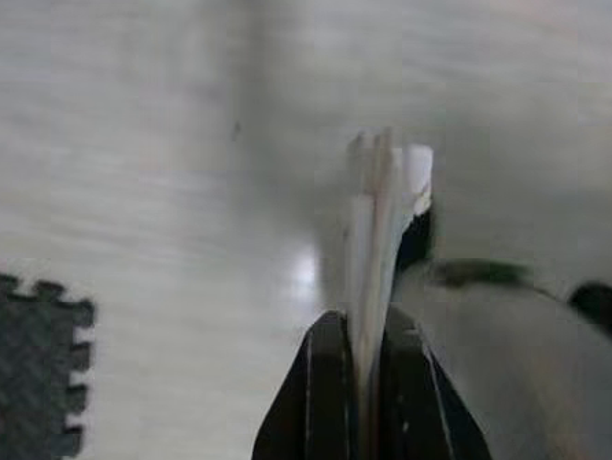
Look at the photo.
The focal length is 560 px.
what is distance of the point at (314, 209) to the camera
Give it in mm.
583 mm.
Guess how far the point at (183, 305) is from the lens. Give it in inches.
Close to 24.5 in.
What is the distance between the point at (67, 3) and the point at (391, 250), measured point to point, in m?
Just about 0.600 m.
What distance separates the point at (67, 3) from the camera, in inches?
The depth is 22.8 in.
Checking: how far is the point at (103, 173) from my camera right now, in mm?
I'd estimate 597 mm.
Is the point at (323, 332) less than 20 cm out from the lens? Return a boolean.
true
